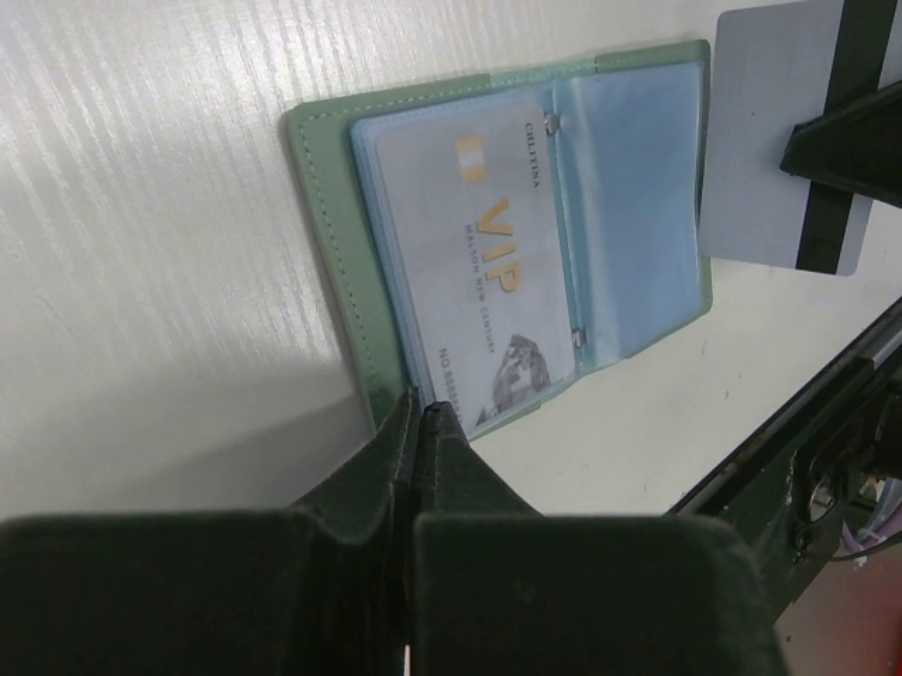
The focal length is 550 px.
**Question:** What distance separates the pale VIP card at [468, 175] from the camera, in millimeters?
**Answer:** 147 millimeters

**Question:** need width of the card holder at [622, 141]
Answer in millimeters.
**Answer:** 99 millimeters

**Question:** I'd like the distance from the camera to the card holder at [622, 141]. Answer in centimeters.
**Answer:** 17.5 centimeters

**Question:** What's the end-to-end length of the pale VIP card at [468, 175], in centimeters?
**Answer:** 8.8 centimeters

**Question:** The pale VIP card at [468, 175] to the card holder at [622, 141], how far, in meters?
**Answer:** 0.061 meters

